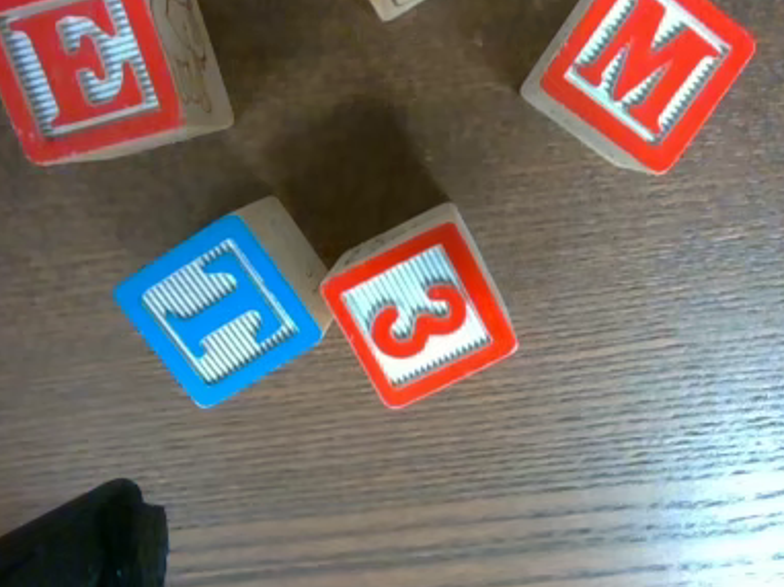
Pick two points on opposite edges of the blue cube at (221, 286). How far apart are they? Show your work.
Actual size ~ 3.0 cm
Opposite edges: (190, 238), (275, 368)
Size in the image = sqrt((275 - 190)**2 + (368 - 238)**2) = 155 px
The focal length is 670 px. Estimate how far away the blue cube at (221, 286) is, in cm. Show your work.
Distance = focal length * actual size / size in the image = 670 * 3.0 / 155 = 13.0 cm
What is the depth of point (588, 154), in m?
0.156
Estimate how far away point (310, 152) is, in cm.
15.3
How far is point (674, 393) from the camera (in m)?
0.172
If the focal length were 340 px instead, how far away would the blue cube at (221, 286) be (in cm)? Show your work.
Distance = focal length * actual size / size in the image = 340 * 3.0 / 155 = 6.6 cm
